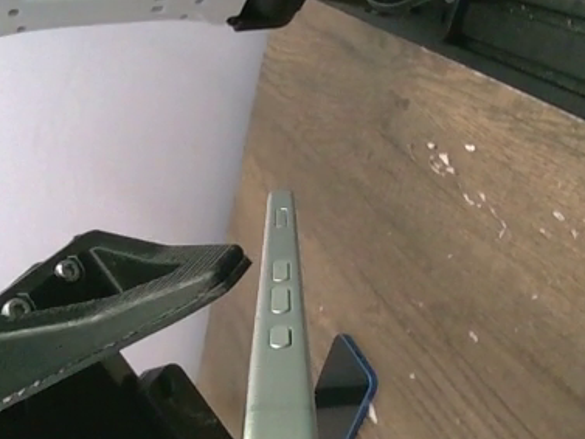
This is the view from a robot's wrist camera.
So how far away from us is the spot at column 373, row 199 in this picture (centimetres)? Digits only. 54.0
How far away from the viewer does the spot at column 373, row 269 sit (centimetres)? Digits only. 53.5
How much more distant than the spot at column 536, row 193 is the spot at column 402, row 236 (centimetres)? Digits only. 11.8
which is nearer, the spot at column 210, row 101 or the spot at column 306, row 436 spot at column 306, row 436
